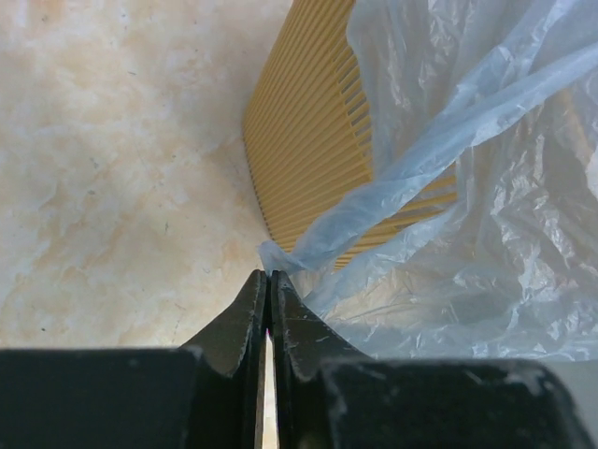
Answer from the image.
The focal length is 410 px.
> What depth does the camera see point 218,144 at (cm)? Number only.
37.8
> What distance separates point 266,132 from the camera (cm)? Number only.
32.9
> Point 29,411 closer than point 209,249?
yes
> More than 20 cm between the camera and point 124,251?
yes
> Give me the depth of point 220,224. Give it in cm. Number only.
37.0
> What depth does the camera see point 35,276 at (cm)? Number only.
30.5
